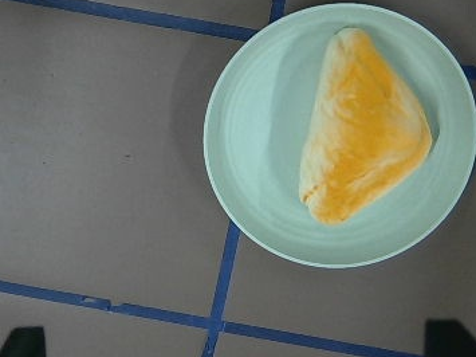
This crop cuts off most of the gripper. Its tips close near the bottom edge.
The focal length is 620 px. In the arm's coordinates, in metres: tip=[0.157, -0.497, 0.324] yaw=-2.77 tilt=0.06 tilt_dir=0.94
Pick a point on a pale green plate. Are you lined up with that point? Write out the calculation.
Pale green plate: at (260, 104)
Going straight down, the gripper lands at: (223, 136)
Gap right in the image ≈ 0.027 m
Gap up in the image ≈ 0.024 m
Image right, in the arm's axes = (cos(yaw), sin(yaw)) = (cos(-2.77), sin(-2.77)) = (-0.932, -0.363)
Image up, in the arm's axes = (-sin(yaw), cos(yaw)) = (0.363, -0.932)
Move = gap right · image right + gap up · image up = 0.027 · (-0.932, -0.363) + 0.024 · (0.363, -0.932) = (-0.016, -0.032) m
Goal = tip + move = (0.157, -0.497) + (-0.016, -0.032) = (0.141, -0.529) m
Length of the move = √((-0.016)² + (-0.032)²) = 0.036 m
Lined up (within 0.02 m)? 0.036 ≥ 0.02, so no
